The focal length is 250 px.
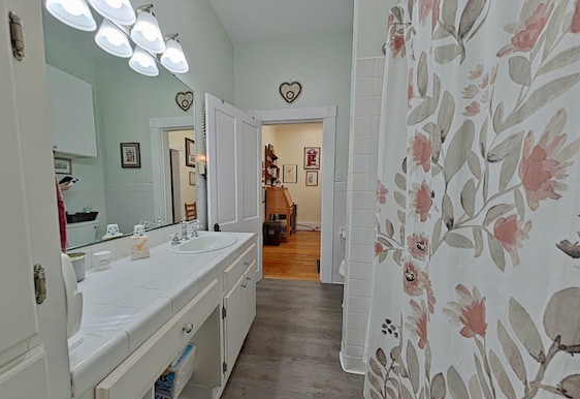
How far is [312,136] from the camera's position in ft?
19.9

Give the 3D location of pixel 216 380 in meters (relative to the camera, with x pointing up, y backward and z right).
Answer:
(-0.99, -1.33, -0.41)

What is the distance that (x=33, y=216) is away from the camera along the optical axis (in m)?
0.42

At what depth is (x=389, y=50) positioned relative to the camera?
3.80 ft

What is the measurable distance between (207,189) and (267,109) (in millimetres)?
1333

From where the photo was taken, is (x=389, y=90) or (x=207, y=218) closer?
(x=389, y=90)

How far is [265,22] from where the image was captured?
8.33ft

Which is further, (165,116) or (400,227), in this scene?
(165,116)

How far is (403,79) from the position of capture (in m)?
1.13

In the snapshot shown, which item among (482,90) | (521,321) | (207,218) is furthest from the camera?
(207,218)

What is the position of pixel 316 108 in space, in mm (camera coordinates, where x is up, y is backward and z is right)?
(1017, -2777, 286)

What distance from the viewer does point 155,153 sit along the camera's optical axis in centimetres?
152

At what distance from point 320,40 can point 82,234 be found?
2.80 m

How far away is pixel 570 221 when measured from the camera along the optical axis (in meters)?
0.44

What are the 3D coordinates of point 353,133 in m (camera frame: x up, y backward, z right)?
(0.40, -1.52, 0.38)

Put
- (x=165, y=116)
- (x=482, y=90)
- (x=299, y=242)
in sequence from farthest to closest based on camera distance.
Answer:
(x=299, y=242)
(x=165, y=116)
(x=482, y=90)

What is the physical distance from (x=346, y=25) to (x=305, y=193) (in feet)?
13.1

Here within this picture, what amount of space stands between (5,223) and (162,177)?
1314mm

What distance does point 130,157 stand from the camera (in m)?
1.36

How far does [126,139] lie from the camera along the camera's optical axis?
135cm

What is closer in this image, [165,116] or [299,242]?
[165,116]

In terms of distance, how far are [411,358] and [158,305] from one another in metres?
0.91

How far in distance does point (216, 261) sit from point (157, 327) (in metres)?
0.49
